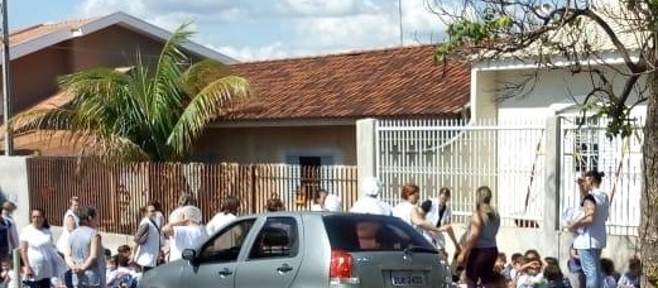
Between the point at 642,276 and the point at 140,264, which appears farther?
the point at 140,264

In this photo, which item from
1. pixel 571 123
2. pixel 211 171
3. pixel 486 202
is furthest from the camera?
pixel 211 171

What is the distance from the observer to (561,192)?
16.0 meters

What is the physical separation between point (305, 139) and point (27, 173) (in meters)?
6.55

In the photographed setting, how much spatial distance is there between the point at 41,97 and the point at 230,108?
11.7 metres

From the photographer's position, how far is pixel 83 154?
24600mm

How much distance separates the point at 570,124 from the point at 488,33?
5.17 metres

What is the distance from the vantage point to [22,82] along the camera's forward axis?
33711mm

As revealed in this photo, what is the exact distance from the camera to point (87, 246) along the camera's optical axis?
13873 mm

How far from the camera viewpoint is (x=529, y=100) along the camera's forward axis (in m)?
19.3

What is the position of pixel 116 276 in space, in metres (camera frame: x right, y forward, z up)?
(-3.37, 19.59, -2.10)

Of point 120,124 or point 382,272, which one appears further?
point 120,124

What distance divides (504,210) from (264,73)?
12.1 metres

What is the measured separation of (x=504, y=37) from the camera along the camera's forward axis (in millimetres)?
11551

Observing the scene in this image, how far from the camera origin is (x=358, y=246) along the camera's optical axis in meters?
11.3

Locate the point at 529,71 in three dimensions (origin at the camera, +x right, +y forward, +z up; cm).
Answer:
(305, 1878, 110)

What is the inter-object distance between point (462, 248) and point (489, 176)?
127 inches

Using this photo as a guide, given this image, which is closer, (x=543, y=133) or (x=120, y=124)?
(x=543, y=133)

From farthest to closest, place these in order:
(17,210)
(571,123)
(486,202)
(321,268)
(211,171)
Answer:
(17,210)
(211,171)
(571,123)
(486,202)
(321,268)

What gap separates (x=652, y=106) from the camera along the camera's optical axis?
11.2m

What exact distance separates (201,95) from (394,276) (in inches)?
493

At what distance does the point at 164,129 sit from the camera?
23958 millimetres

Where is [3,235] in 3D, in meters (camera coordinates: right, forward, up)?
(-5.71, 21.66, -1.61)
